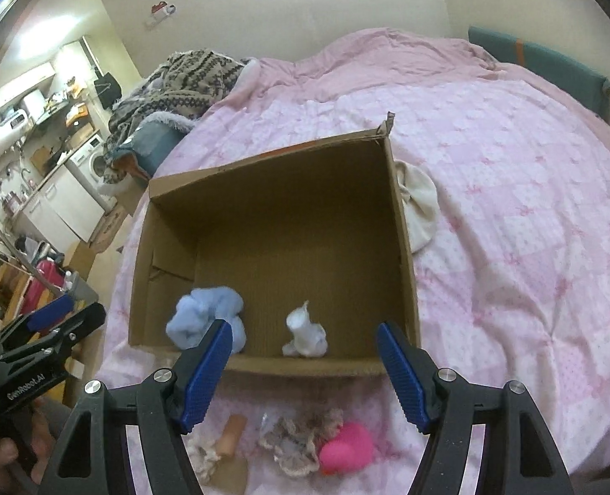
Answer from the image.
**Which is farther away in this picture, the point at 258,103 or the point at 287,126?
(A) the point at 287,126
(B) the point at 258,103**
B

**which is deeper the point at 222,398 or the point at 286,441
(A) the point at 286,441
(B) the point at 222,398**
B

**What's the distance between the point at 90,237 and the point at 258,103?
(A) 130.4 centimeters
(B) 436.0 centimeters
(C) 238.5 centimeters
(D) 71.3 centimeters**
C

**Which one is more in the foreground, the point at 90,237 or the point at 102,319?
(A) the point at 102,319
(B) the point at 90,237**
A

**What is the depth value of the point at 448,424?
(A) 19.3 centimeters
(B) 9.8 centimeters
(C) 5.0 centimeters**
C

